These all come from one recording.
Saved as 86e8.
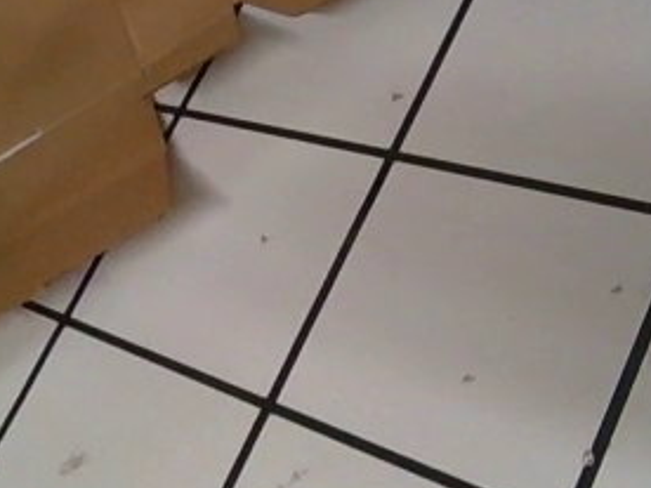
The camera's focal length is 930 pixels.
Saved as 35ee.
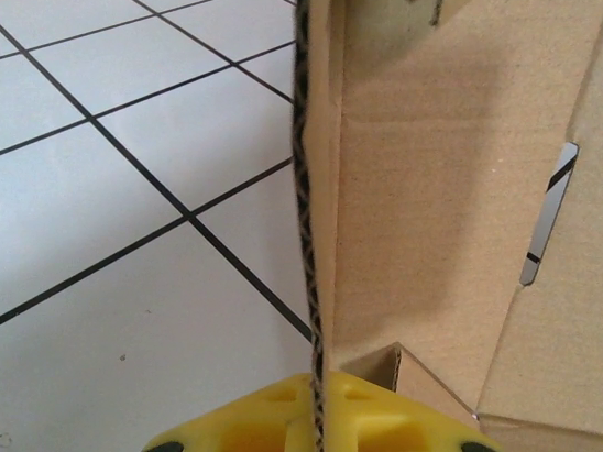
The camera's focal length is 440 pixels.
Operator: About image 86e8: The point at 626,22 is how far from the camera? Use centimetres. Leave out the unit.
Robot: 33.4
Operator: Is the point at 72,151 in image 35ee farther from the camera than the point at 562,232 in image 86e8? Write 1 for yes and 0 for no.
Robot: 0
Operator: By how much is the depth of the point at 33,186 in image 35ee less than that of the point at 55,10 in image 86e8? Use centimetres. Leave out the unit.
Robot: 24.5
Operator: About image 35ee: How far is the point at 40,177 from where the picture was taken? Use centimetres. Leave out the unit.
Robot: 21.3
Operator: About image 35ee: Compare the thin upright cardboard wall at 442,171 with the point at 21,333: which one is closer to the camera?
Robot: thin upright cardboard wall at 442,171
